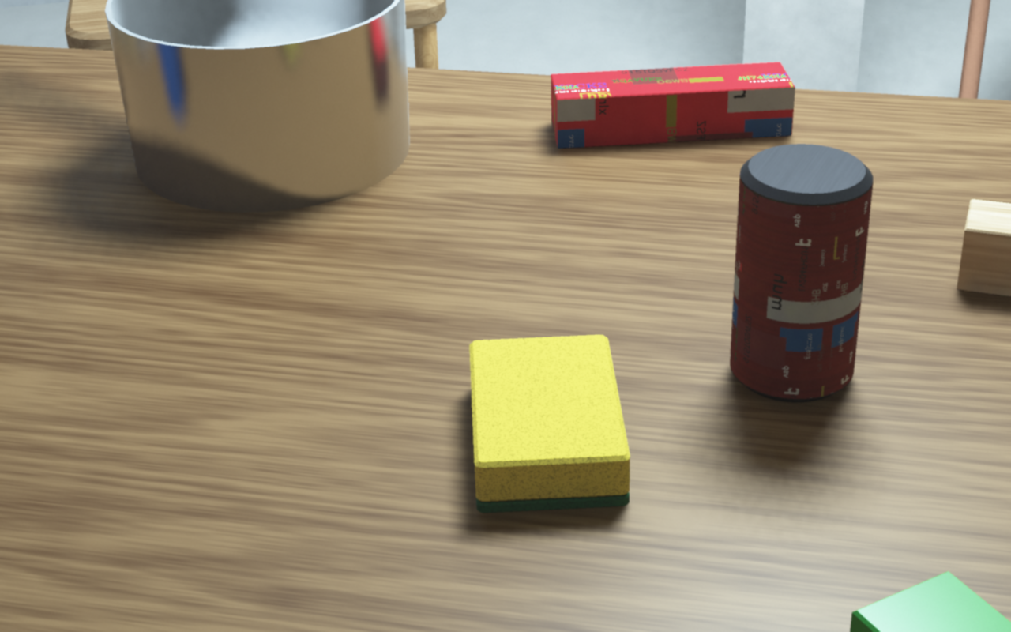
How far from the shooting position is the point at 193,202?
3.407 ft

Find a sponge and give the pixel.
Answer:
(547, 425)

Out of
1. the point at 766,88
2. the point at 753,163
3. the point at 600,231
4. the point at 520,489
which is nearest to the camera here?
the point at 520,489

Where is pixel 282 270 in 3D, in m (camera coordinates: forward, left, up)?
(0.962, 0.137, 0.028)

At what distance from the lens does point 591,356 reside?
2.662 ft

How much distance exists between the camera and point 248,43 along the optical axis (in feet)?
3.840

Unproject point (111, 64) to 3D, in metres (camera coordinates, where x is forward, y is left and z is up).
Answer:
(1.270, 0.319, 0.204)

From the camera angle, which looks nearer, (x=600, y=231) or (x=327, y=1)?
(x=600, y=231)

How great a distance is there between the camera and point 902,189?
40.73 inches

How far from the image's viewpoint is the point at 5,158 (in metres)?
1.117

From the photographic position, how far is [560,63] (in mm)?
2876

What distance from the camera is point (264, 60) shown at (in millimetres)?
977

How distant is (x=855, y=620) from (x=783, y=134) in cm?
57.2

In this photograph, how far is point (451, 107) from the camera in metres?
1.173

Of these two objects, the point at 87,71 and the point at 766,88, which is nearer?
the point at 766,88

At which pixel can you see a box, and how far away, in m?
(671,105), 1.093 m

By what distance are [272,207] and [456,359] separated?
22.8 cm

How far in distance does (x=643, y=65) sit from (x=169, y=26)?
5.942ft

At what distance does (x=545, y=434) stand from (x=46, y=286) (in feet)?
1.206
